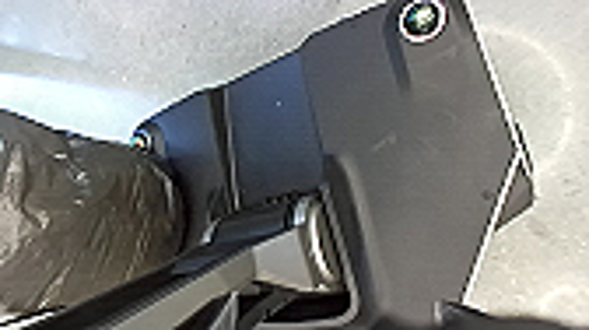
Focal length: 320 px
the spot at pixel (580,40) → the bag at (78,219) length: 88 cm.
farther from viewpoint the spot at pixel (54,57) vs the spot at pixel (348,93): The spot at pixel (54,57).
